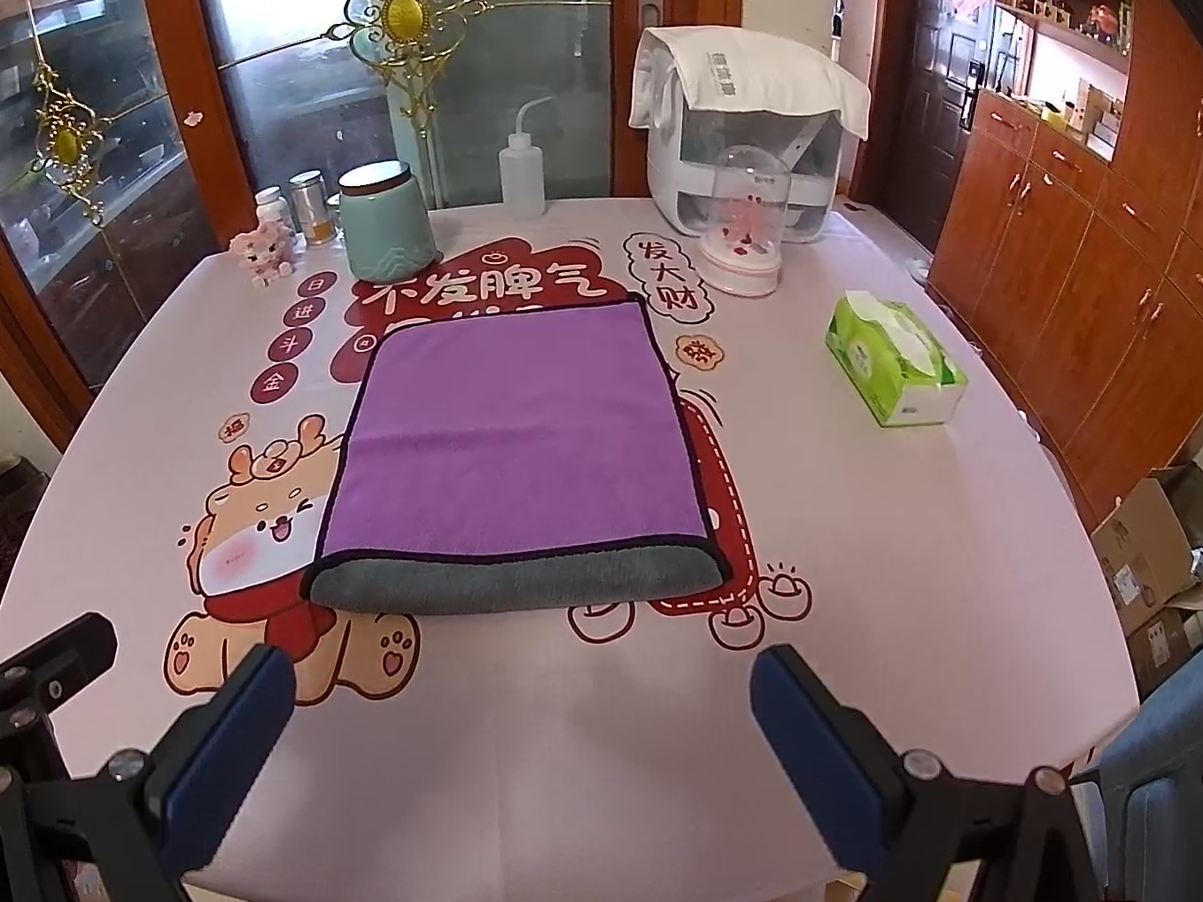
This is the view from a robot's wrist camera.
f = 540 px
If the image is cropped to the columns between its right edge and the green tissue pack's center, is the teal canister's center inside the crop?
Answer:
no
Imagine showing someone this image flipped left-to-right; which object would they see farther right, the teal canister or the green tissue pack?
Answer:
the teal canister
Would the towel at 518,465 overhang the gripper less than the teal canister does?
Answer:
no
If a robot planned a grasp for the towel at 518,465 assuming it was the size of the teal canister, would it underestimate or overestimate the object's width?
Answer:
underestimate
